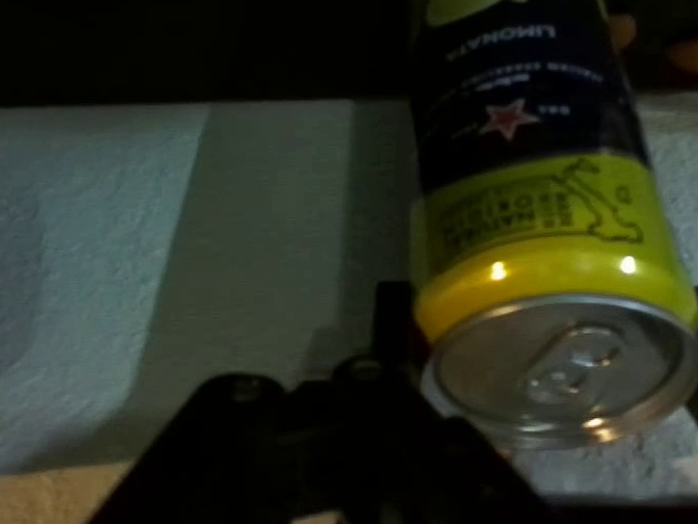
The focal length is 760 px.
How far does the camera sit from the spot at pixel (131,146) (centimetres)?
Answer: Roughly 27.3 centimetres.
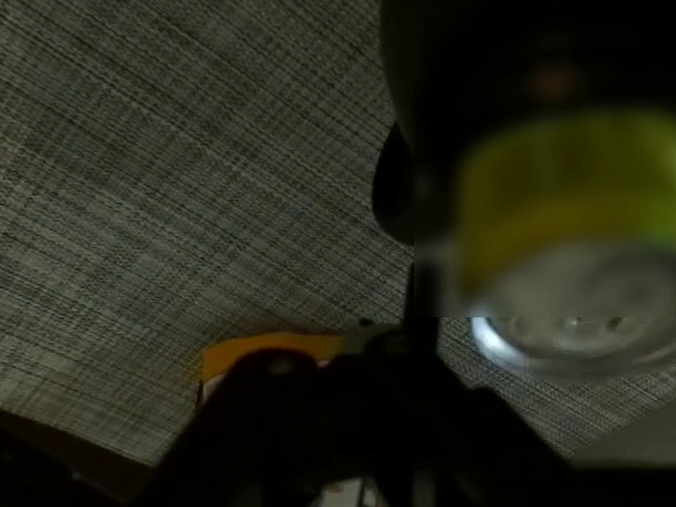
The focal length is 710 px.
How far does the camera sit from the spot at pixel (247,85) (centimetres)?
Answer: Roughly 29.3 centimetres.
